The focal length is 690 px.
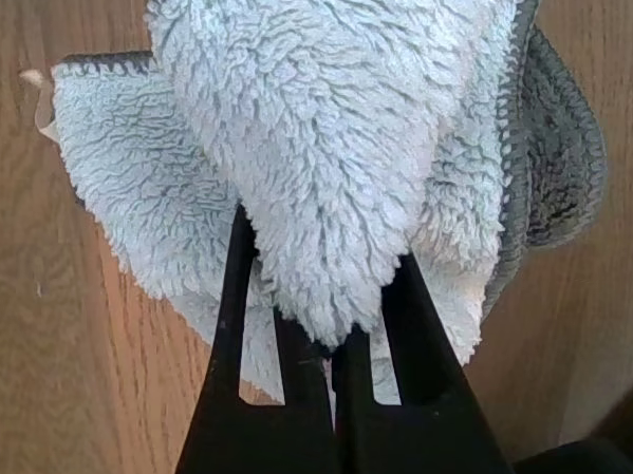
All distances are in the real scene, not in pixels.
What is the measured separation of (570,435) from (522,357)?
0.307 ft

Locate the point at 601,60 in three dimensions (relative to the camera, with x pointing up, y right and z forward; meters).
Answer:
(0.114, 0.182, 0.458)

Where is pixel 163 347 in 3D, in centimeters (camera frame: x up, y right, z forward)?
(-8.9, -12.4, 54.2)

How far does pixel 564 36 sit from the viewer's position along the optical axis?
1.472ft

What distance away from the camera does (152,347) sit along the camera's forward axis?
541 mm

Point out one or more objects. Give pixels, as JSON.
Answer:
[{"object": "cloth", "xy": [326, 114]}]

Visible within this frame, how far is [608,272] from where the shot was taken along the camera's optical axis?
528 millimetres

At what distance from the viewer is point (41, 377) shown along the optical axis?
21.61 inches

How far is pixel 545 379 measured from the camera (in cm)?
56.8

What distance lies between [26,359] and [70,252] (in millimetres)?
111

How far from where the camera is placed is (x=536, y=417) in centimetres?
58.3

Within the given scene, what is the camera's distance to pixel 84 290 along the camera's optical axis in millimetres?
513

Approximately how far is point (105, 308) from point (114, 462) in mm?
161

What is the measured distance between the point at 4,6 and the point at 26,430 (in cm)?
35.5

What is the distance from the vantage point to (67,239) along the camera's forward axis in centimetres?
49.2
